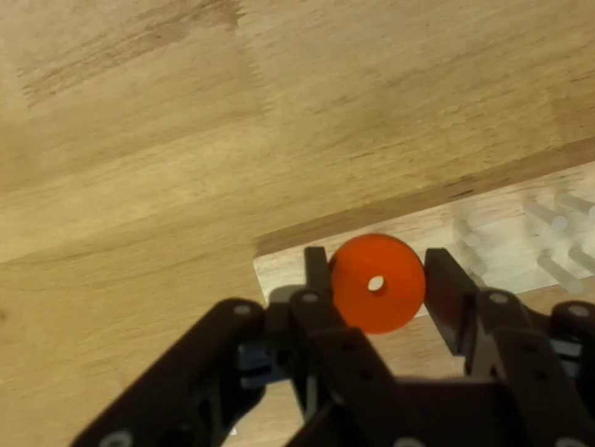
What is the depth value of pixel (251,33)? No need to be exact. approx. 23 cm
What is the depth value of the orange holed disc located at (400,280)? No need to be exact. approx. 17 cm
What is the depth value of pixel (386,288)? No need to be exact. approx. 17 cm
